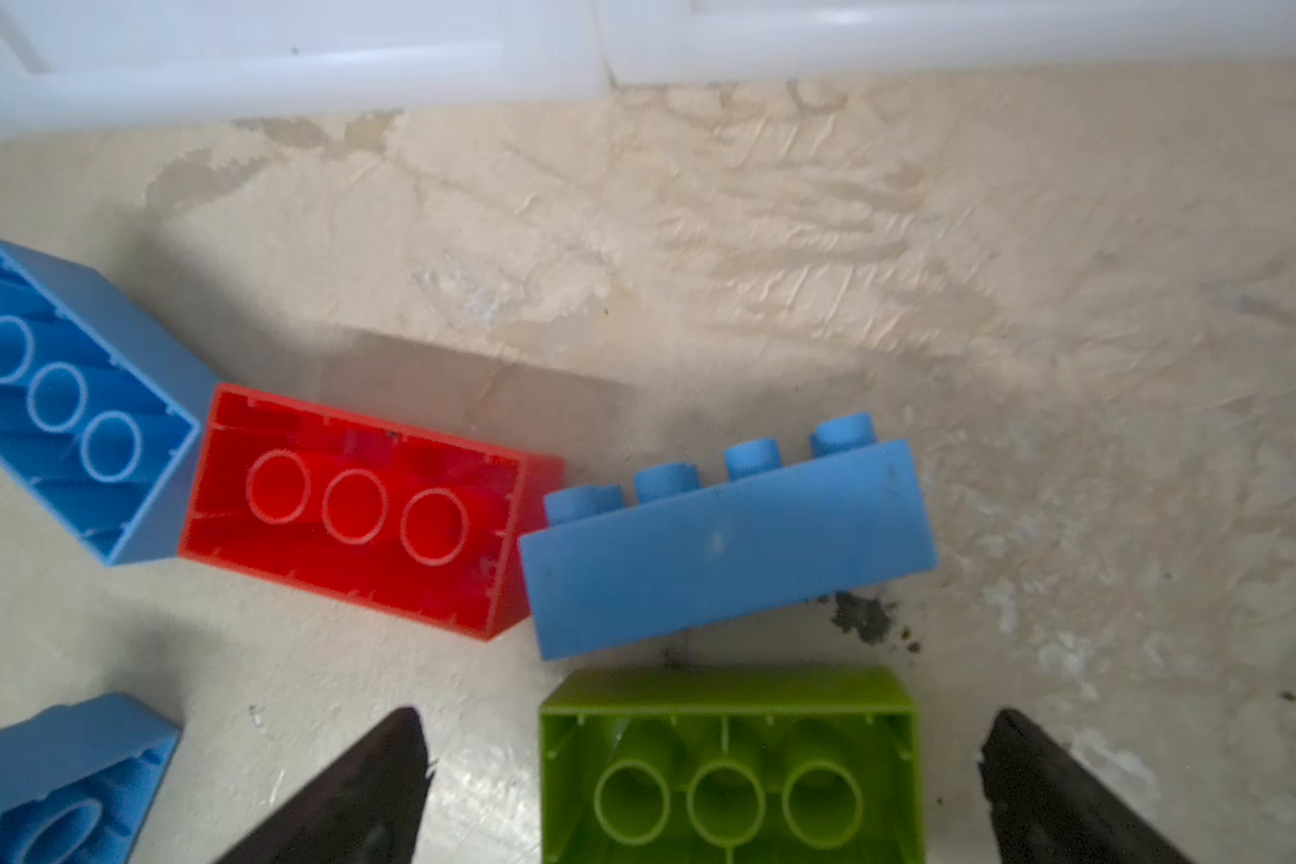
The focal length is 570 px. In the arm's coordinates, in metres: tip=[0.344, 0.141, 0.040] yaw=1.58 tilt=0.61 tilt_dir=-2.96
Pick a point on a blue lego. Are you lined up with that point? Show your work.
Blue lego: pixel (725, 539)
Spot straight below the gripper: (703, 747)
Gap right in the picture ≈ 0.004 m
Gap up in the picture ≈ 0.034 m
Picture right, in the arm's axes = (cos(yaw), sin(yaw)) = (cos(1.58), sin(1.58)) = (-0.009, 1.000)
Picture up, in the arm's axes = (-sin(yaw), cos(yaw)) = (-1.000, -0.009)
Move = gap right × picture right + gap up × picture up = 0.004 × (-0.009, 1.000) + 0.034 × (-1.000, -0.009) = (-0.034, 0.004) m
New position = tip + move = (0.344, 0.141) + (-0.034, 0.004) = (0.310, 0.145) m
Length of the move = √((-0.034)² + 0.004²) = 0.034 m
Lined up (within 0.02 m)? 0.034 ≥ 0.02, so no
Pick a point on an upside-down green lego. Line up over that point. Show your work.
Upside-down green lego: pixel (734, 797)
Spot straight below the gripper: (703, 747)
Gap right in the picture ≈ 0.005 m
Gap up in the picture ≈ -0.009 m
Picture right, in the arm's axes = (cos(yaw), sin(yaw)) = (cos(1.58), sin(1.58)) = (-0.009, 1.000)
Picture up, in the arm's axes = (-sin(yaw), cos(yaw)) = (-1.000, -0.009)
Move = gap right × picture right + gap up × picture up = 0.005 × (-0.009, 1.000) + (-0.009) × (-1.000, -0.009) = (0.009, 0.005) m
New position = tip + move = (0.344, 0.141) + (0.009, 0.005) = (0.353, 0.146) m
Length of the move = √(0.009² + 0.005²) = 0.010 m
Lined up before moving (within 0.02 m)? 0.010 < 0.02, so yes
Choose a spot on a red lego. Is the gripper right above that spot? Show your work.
Red lego: pixel (364, 509)
Spot straight below the gripper: (703, 747)
Gap right in the picture ≈ -0.064 m
Gap up in the picture ≈ 0.039 m
Picture right, in the arm's axes = (cos(yaw), sin(yaw)) = (cos(1.58), sin(1.58)) = (-0.009, 1.000)
Picture up, in the arm's axes = (-sin(yaw), cos(yaw)) = (-1.000, -0.009)
Move = gap right × picture right + gap up × picture up = -0.064 × (-0.009, 1.000) + 0.039 × (-1.000, -0.009) = (-0.038, -0.064) m
New position = tip + move = (0.344, 0.141) + (-0.038, -0.064) = (0.306, 0.077) m
Length of the move = √((-0.038)² + (-0.064)²) = 0.074 m
Lined up (within 0.02 m)? 0.074 ≥ 0.02, so no
